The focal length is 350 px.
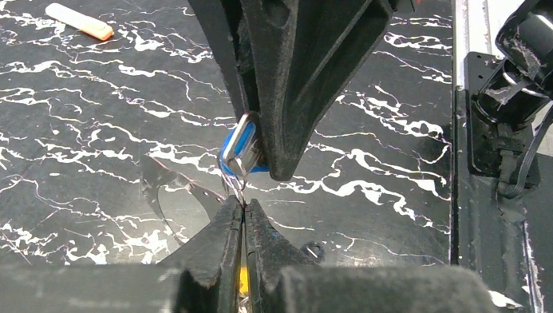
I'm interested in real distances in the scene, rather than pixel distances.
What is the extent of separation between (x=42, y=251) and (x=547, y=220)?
0.498 metres

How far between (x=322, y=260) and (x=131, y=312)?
31.2cm

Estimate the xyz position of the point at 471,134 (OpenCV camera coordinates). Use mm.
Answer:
(223, -25, 414)

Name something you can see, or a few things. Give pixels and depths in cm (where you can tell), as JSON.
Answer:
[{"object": "keyring", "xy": [235, 185]}, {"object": "blue-and-white disc", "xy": [242, 153], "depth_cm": 12.9}, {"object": "orange-and-white tube", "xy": [79, 21], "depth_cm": 47.5}]

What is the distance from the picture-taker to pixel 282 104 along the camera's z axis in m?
0.119

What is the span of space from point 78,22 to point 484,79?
56.0 cm

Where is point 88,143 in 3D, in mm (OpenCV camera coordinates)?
(-215, -15, 376)

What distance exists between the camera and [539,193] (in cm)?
38.2

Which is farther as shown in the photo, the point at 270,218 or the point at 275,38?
the point at 270,218

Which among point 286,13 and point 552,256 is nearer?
point 286,13

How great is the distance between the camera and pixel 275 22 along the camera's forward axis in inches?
3.73

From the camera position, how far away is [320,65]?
0.408ft

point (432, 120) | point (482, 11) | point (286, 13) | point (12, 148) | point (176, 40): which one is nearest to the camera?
point (286, 13)

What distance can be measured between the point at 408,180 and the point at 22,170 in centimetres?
41.9

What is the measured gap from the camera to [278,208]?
1.153 ft

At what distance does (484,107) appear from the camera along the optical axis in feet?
1.380

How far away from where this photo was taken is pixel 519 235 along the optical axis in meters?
0.357

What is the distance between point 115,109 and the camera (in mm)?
405
